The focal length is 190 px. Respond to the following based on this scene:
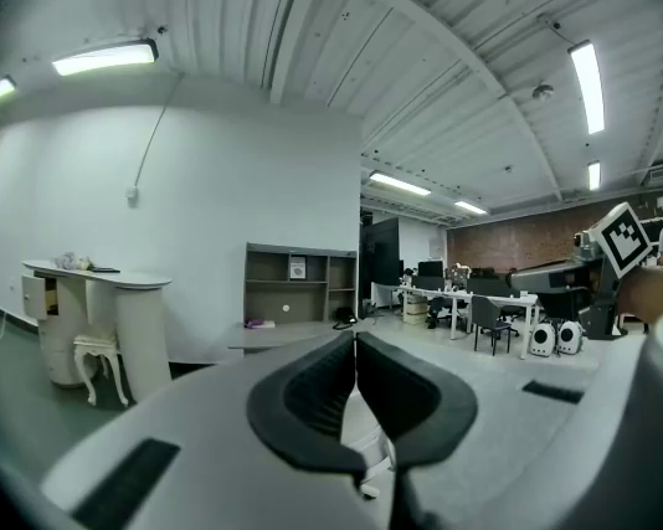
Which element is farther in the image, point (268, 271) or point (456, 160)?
point (456, 160)

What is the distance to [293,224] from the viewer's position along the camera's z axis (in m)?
1.550

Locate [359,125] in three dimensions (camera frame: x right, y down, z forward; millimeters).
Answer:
(293, -1595, 1786)

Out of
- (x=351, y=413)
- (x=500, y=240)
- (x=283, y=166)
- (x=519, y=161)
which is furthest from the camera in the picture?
(x=500, y=240)

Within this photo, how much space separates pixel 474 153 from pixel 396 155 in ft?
4.175

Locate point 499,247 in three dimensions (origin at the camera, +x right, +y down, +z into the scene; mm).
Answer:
(4645, -371, 3997)

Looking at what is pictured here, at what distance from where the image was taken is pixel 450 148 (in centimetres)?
211.4

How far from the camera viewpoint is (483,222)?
425.9 cm

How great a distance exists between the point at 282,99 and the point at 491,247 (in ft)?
19.316

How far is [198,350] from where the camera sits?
1.279 metres

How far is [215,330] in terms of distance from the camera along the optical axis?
133.7cm

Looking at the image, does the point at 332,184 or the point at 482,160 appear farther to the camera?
the point at 482,160

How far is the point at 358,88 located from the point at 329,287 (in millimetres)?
1995

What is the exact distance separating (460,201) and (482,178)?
673 millimetres

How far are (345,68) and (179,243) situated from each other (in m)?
2.052

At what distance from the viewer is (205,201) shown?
1.292m

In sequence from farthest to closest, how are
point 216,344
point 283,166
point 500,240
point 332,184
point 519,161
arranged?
point 500,240
point 519,161
point 332,184
point 283,166
point 216,344

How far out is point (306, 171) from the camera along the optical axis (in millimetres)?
1572

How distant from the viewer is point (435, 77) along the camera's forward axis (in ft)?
3.532

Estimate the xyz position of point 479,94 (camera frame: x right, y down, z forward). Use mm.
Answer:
(1498, -1731, 1095)

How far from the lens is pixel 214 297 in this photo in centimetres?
133.7

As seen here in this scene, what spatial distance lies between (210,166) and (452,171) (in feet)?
11.999

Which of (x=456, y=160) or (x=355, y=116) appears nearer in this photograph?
(x=355, y=116)
